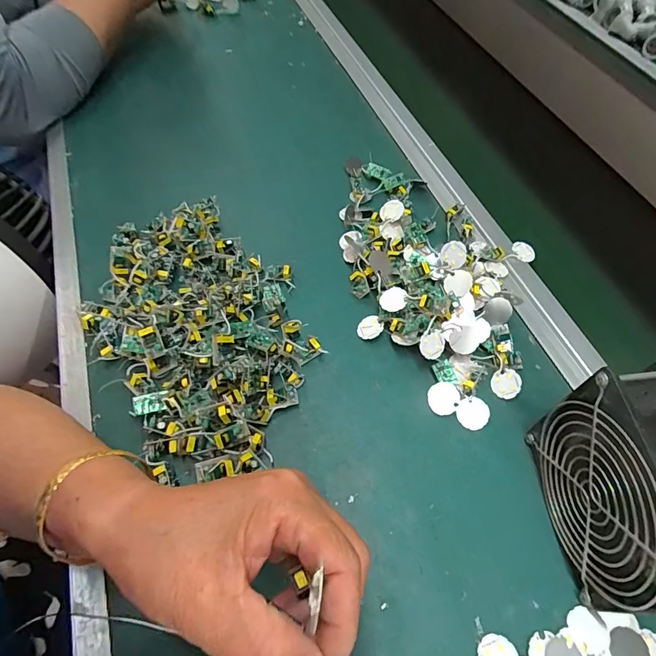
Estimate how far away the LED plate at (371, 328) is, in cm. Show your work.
Edge pixels: (356, 328), (383, 328)
Real span ~ 2.4 cm
Apparent span = 383 - 356 = 27 px
Focal length ~ 420 px
Distance = focal length * real span / apparent span = 420 * 2.4 / 27 = 37.3 cm
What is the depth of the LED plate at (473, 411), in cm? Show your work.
Edge pixels: (455, 413), (490, 413)
Real span ~ 2.8 cm
Apparent span = 490 - 455 = 35 px
Distance = focal length * real span / apparent span = 420 * 2.8 / 35 = 33.6 cm
